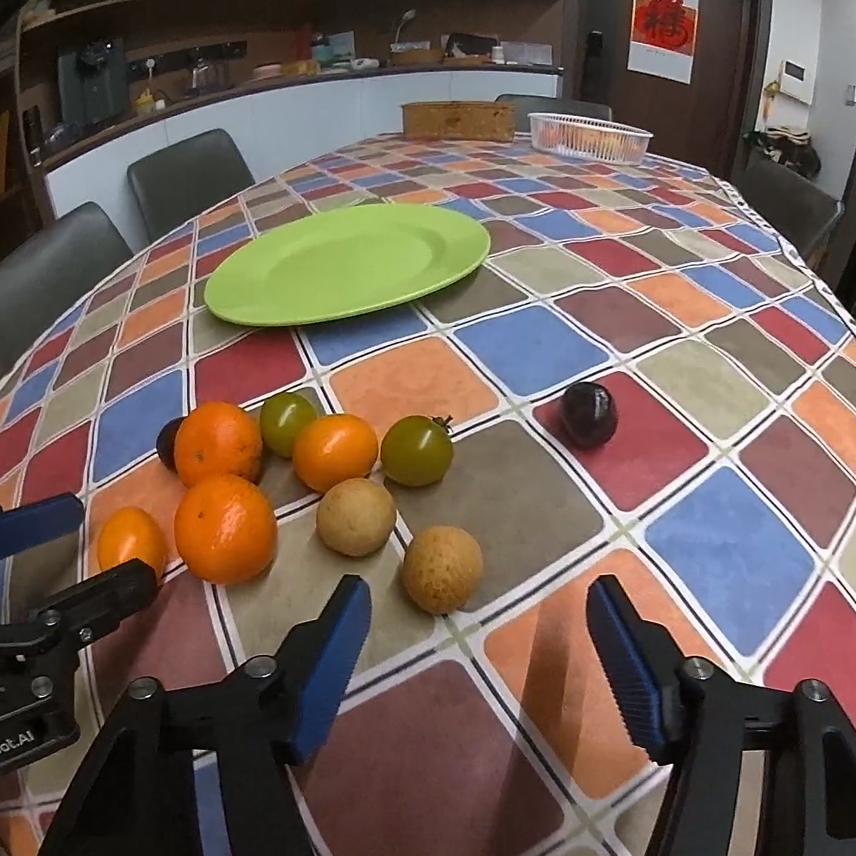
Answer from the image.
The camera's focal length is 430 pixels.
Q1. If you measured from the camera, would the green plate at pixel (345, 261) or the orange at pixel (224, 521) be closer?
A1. The orange.

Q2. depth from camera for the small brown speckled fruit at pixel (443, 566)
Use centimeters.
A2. 12.7cm.

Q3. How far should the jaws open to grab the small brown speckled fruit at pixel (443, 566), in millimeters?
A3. 24mm.

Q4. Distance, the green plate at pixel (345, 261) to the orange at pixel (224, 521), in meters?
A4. 0.251m.

